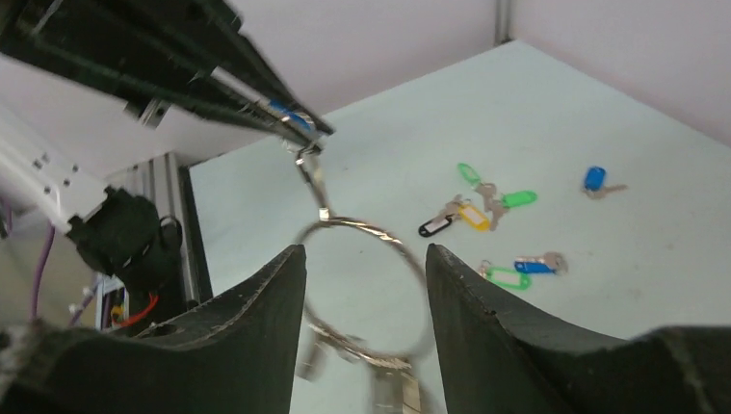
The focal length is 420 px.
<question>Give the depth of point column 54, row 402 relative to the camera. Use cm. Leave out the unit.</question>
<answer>3.3</answer>
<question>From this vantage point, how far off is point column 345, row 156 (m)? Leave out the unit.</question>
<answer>0.685</answer>
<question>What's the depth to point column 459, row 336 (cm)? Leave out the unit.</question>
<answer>9.9</answer>
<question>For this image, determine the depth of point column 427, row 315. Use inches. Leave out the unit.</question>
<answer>18.2</answer>
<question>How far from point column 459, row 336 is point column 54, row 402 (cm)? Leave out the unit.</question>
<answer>8.2</answer>
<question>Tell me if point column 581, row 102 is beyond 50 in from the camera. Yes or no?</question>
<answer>No.</answer>
